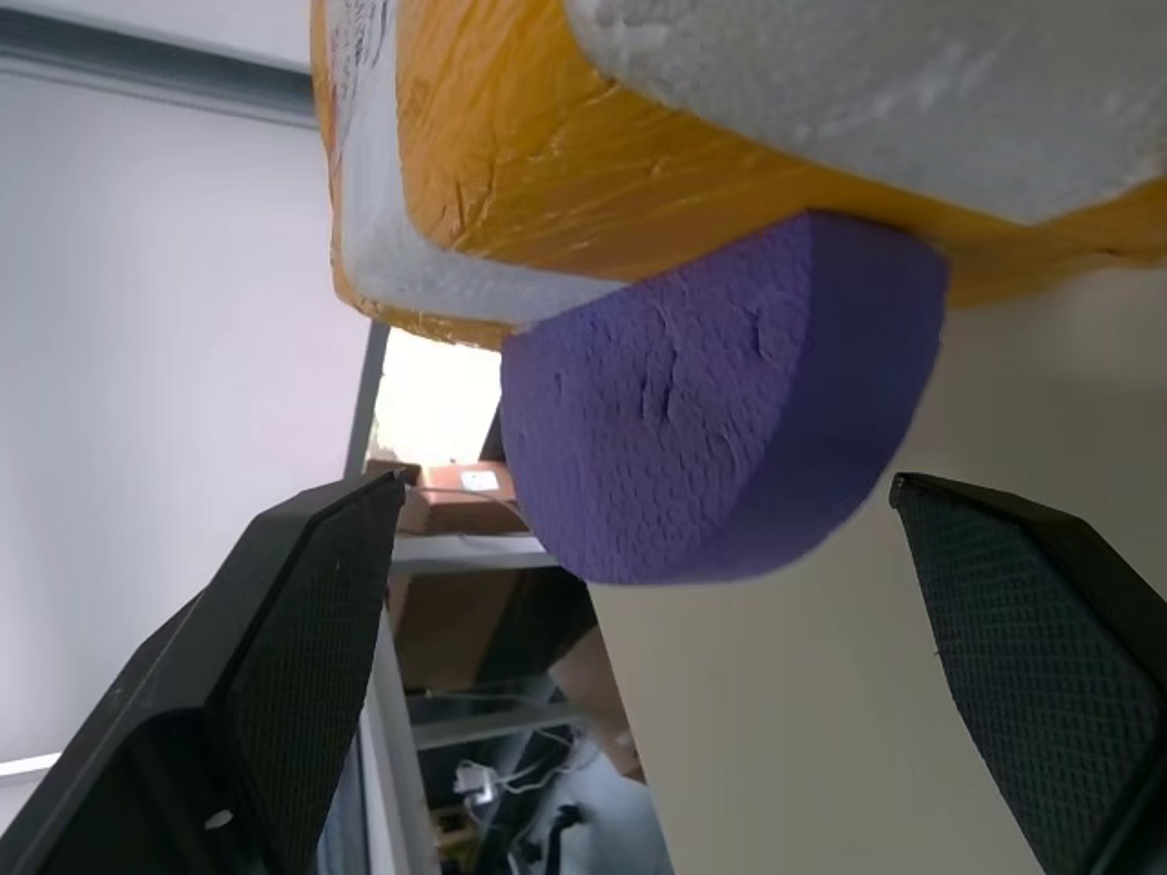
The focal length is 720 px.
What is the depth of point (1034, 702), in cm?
7.2
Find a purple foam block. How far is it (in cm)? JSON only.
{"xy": [721, 429], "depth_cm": 9.5}
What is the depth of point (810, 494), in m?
0.10
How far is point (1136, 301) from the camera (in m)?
0.10
